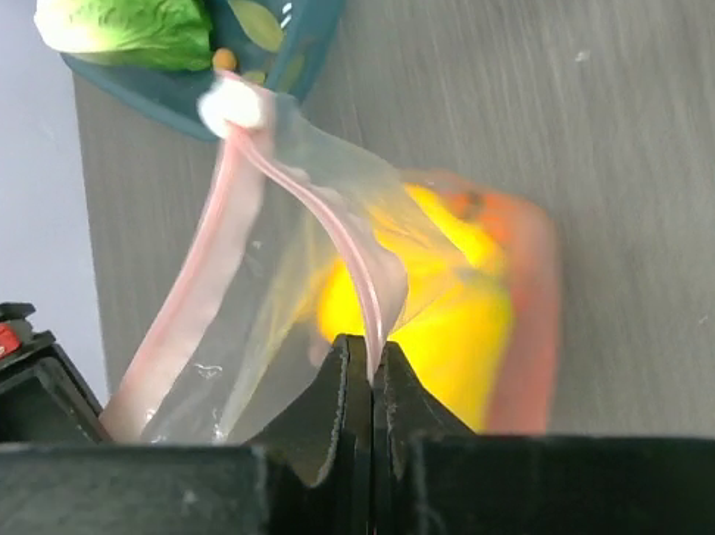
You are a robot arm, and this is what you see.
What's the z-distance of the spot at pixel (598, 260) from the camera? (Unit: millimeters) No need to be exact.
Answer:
384 mm
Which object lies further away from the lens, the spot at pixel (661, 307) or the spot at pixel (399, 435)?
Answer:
the spot at pixel (661, 307)
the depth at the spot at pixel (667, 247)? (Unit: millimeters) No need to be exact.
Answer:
359 mm
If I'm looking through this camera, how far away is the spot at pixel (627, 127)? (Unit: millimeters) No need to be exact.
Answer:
374 mm
